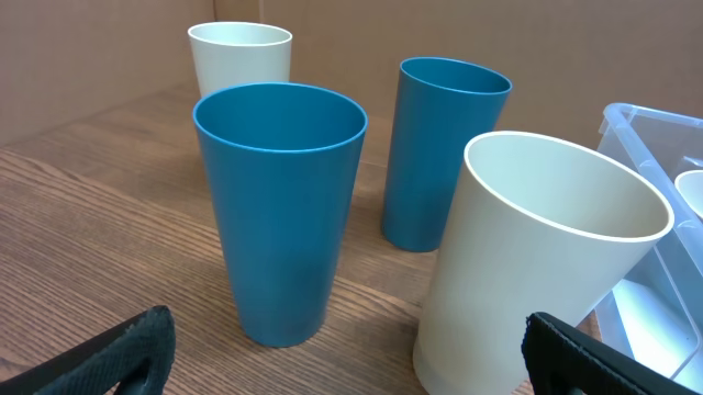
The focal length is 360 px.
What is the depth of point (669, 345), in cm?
29.3
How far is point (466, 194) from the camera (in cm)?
16.5
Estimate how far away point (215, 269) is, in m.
0.311
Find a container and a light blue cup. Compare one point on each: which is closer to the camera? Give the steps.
Container: pixel (650, 311), depth: about 32.1 cm
Light blue cup: pixel (281, 130), depth: about 23.8 cm
Compare the depths: 23.8 < 32.1
Closer to the camera: light blue cup
